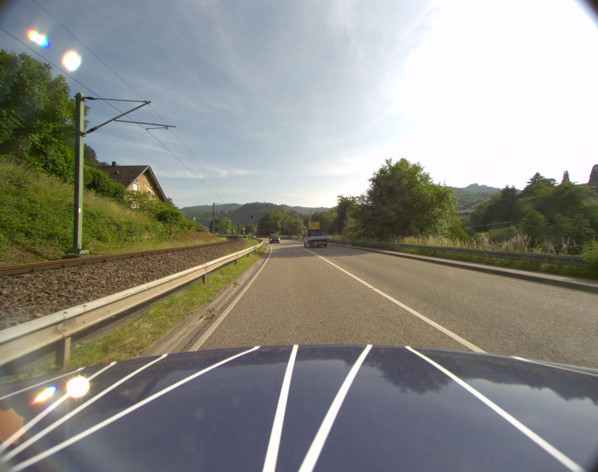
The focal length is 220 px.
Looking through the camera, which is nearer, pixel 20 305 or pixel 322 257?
pixel 20 305

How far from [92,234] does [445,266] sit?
70.7ft

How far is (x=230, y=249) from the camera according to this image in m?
18.9

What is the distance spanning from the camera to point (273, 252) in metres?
21.6

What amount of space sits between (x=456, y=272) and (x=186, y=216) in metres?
32.3

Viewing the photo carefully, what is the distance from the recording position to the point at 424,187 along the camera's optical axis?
19.5 metres

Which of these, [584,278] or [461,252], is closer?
[584,278]

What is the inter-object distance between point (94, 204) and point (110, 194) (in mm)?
6005

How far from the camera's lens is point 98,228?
52.8 feet

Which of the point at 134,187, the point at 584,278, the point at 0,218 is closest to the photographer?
the point at 584,278

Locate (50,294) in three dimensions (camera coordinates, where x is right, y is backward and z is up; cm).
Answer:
(-478, -413, -113)

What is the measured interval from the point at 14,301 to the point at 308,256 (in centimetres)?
1504

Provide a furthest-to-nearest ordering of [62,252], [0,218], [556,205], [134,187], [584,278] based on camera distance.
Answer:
[556,205] → [134,187] → [62,252] → [0,218] → [584,278]

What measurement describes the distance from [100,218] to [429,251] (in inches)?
920

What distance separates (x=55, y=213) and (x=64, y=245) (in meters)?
2.97

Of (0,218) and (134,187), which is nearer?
(0,218)

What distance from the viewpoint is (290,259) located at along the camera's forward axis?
48.5ft

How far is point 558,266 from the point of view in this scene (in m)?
6.97

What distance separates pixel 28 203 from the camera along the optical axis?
11.2 m

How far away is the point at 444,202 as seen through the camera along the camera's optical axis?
21.0 metres

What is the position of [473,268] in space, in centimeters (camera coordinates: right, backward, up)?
(720, -909, -132)

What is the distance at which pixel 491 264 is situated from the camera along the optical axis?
9.12 m

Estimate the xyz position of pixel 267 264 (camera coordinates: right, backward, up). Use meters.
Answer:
(-1.85, -12.71, -1.68)
